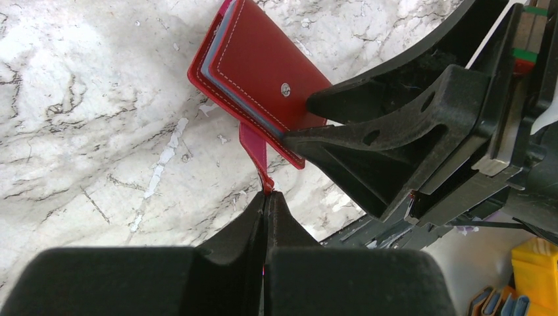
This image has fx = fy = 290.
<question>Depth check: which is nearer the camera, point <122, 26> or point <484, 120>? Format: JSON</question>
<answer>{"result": "point <484, 120>"}</answer>
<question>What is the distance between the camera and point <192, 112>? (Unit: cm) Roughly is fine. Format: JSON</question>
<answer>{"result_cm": 20}</answer>
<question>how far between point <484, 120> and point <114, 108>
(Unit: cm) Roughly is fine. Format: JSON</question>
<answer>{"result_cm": 19}</answer>
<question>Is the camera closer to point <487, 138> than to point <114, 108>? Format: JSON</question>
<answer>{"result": true}</answer>
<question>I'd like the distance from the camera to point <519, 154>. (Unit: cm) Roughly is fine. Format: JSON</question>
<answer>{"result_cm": 8}</answer>
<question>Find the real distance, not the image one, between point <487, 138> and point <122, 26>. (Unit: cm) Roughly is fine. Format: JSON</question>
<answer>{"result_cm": 18}</answer>
